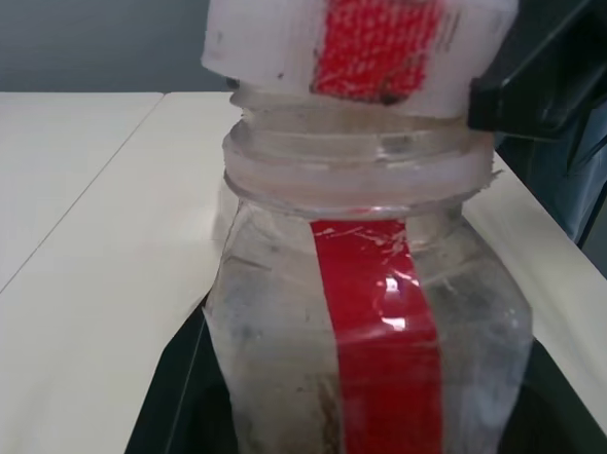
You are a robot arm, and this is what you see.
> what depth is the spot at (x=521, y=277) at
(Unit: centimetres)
I'd estimate 27.4cm.
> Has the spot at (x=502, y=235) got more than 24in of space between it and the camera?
Nope.
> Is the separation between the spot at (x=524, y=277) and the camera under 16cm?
Nope.
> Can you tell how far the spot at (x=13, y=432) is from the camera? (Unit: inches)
The camera is 7.5in from the spot at (x=13, y=432).
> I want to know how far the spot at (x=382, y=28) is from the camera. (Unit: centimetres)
About 6.1cm from the camera.
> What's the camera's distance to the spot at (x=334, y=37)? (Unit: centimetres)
The camera is 6.4cm from the spot at (x=334, y=37).
